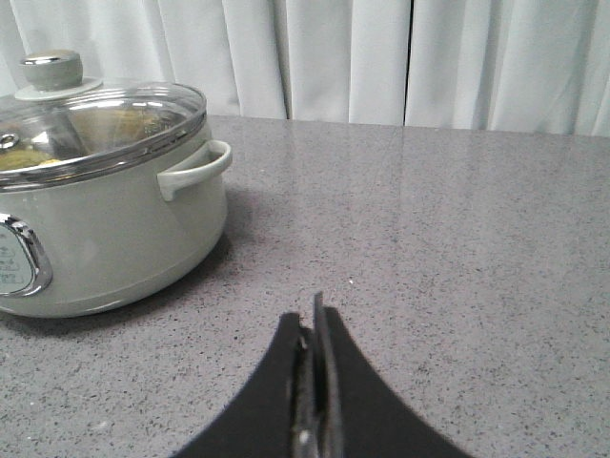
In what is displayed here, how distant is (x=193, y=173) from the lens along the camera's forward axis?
0.359m

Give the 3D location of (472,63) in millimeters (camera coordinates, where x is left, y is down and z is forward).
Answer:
(-243, -221, 676)

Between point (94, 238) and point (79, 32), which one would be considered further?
point (79, 32)

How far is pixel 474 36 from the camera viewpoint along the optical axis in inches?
25.82

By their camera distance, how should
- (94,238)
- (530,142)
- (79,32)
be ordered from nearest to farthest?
(94,238), (530,142), (79,32)

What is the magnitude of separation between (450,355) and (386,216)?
20.3 centimetres

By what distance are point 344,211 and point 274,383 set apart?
46.2 cm

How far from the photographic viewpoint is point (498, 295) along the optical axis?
0.403 metres

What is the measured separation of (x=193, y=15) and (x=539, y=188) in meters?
0.573

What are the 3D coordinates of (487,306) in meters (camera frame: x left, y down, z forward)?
(-0.154, 0.074, 0.392)

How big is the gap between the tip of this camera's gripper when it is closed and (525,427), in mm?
248

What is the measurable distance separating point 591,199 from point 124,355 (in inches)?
19.97

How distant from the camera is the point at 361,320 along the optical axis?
386mm

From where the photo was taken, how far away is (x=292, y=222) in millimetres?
522

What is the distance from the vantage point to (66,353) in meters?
0.371

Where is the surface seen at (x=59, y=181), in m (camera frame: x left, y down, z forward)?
(0.166, -0.025, 0.325)

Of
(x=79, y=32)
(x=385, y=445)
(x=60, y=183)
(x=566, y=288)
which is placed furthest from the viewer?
(x=79, y=32)

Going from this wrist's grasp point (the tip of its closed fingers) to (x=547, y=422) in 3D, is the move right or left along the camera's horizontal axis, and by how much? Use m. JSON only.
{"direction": "right", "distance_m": 0.153}

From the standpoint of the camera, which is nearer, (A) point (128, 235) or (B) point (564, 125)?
(A) point (128, 235)

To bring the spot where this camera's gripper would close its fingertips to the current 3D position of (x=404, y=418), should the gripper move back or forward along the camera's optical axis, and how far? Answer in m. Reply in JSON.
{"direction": "back", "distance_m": 0.046}

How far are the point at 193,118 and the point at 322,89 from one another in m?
0.419

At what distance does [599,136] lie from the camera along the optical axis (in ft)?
2.230

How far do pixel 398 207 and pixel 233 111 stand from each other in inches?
16.56

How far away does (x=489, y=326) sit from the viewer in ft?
1.225

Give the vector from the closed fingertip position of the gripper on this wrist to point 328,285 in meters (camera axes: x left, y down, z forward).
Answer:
(-0.021, 0.029, 0.308)

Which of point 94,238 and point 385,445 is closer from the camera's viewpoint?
point 385,445

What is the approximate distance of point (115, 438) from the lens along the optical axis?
0.306m
